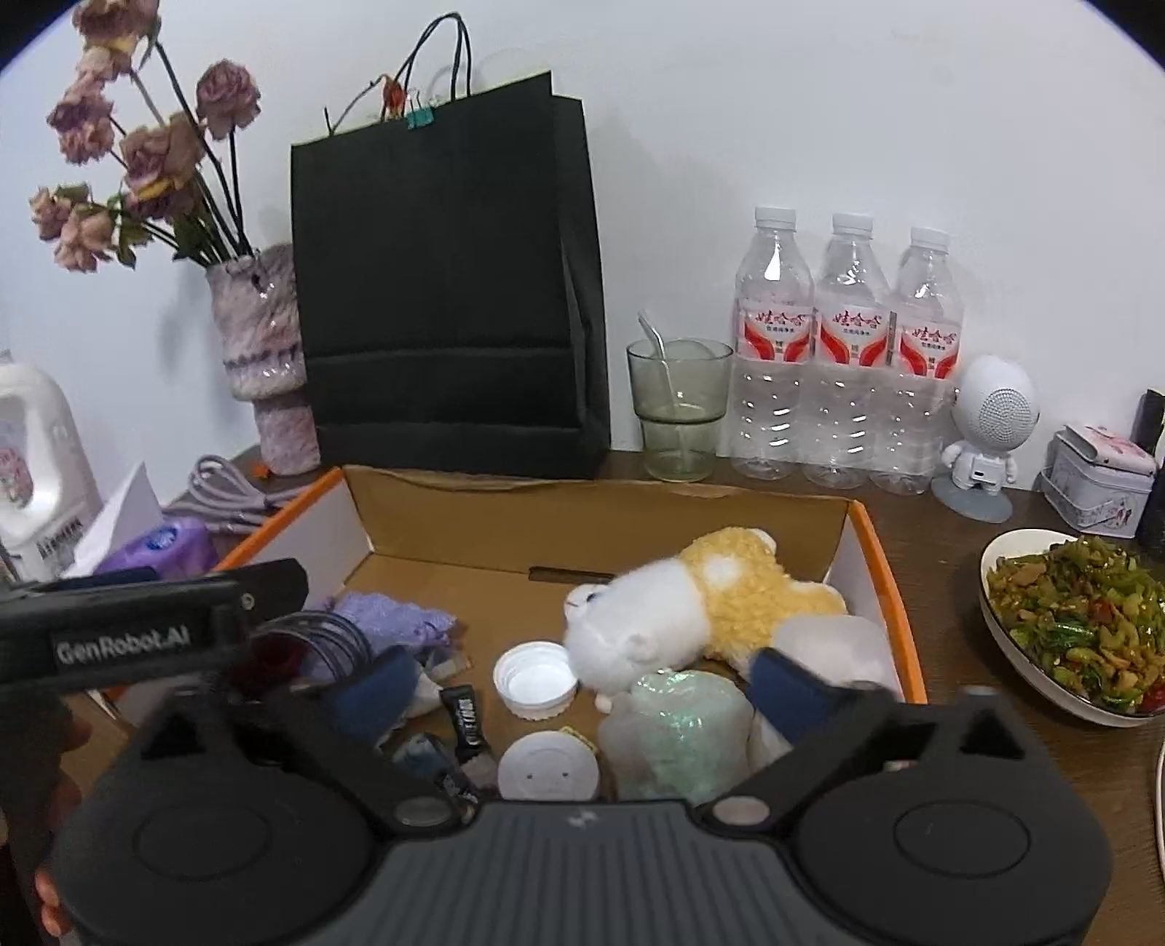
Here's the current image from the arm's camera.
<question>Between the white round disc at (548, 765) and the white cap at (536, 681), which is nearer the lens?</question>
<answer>the white round disc</answer>
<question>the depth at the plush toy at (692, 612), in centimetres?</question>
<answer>24.3 centimetres</answer>
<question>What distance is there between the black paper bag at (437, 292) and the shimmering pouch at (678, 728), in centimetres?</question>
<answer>34.4 centimetres</answer>
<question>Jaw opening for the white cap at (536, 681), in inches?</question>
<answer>1.5 inches</answer>
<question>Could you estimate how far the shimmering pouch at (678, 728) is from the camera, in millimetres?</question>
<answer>180 millimetres</answer>
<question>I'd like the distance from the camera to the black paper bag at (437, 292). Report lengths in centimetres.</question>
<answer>37.1 centimetres</answer>
